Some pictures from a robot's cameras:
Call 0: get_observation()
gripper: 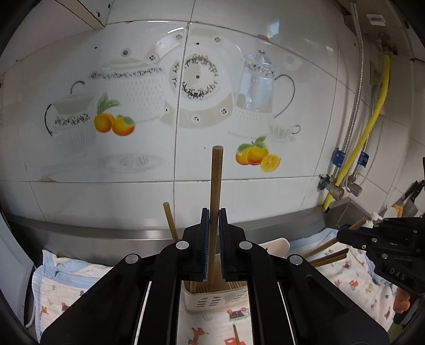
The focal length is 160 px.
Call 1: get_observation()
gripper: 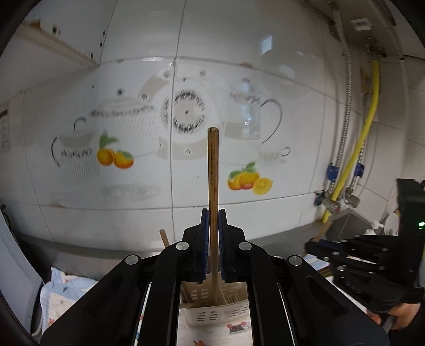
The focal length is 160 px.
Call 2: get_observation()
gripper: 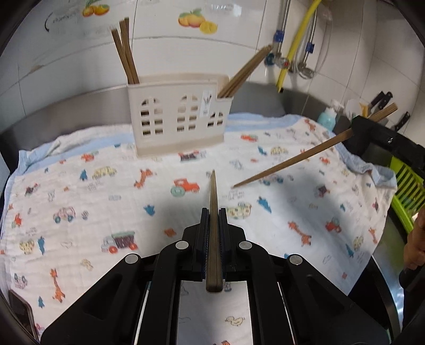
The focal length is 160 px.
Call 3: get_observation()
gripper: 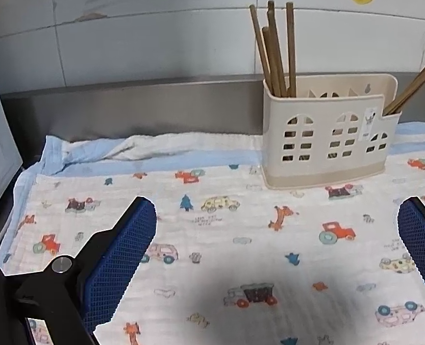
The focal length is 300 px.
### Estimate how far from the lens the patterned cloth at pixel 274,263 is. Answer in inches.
12.7 inches, roughly.

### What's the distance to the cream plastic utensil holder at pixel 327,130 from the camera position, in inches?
Close to 14.0 inches.

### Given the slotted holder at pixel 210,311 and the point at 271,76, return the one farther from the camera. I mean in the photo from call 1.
It would be the point at 271,76.

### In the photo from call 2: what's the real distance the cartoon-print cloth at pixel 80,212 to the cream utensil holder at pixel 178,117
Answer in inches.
Around 9.1 inches.

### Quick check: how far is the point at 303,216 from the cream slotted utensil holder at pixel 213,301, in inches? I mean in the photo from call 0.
Estimated: 12.6 inches.

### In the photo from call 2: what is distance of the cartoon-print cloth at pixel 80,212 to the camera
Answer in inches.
About 7.2 inches from the camera.

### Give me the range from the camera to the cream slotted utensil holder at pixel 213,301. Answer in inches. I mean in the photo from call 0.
Estimated at 8.0 inches.

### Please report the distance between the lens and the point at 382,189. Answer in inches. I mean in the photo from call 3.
Around 15.4 inches.

